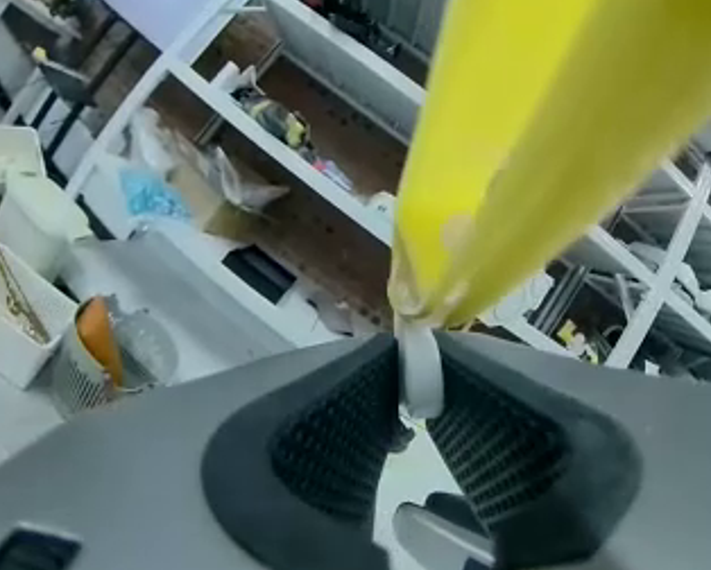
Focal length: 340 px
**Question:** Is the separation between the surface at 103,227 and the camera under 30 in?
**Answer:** no

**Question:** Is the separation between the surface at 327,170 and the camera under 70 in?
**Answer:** yes

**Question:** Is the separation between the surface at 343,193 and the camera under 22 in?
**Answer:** no

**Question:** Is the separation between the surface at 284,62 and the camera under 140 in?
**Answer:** yes

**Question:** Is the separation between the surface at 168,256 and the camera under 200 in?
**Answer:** yes

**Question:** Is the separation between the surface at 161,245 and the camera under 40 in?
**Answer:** no

